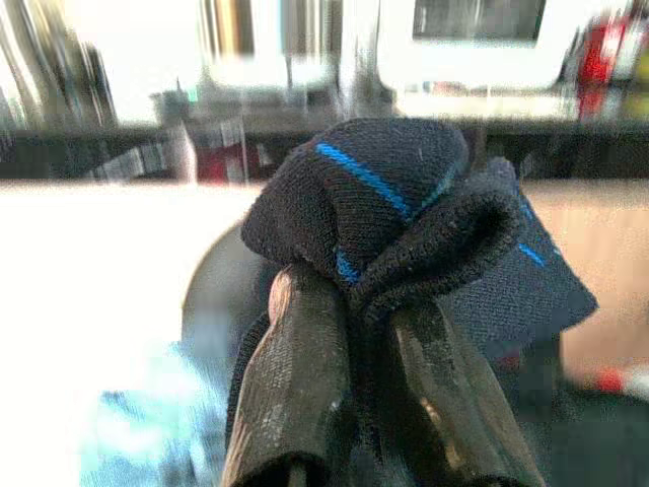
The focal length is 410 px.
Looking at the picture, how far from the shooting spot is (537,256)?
11.2cm

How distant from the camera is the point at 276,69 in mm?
600

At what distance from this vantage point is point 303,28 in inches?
23.45

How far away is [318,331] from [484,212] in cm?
3.2

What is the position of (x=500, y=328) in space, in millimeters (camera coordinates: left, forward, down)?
(-45, 107, 23)

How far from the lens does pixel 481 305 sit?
0.099 metres

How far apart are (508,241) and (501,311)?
0.050m

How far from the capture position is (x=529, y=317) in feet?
0.368

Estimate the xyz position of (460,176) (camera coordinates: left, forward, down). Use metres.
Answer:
(-0.024, 0.075, -0.012)

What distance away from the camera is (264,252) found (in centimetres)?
9.7

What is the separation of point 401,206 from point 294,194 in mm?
22

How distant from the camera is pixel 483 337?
4.04 inches

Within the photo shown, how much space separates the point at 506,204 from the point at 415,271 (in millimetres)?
18

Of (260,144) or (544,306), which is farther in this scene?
(260,144)

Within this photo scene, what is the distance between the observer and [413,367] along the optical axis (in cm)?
6.0

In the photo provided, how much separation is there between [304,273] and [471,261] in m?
0.031

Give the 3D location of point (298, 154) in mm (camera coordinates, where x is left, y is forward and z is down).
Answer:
(6, 82, -17)

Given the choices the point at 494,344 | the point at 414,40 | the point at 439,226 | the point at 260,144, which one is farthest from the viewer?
the point at 414,40

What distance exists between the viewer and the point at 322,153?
7.9 centimetres

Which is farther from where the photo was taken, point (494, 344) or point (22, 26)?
point (22, 26)

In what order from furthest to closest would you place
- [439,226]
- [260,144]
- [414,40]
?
[414,40] → [260,144] → [439,226]

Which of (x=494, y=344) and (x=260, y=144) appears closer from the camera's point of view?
(x=494, y=344)

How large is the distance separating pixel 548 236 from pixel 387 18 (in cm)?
61.0
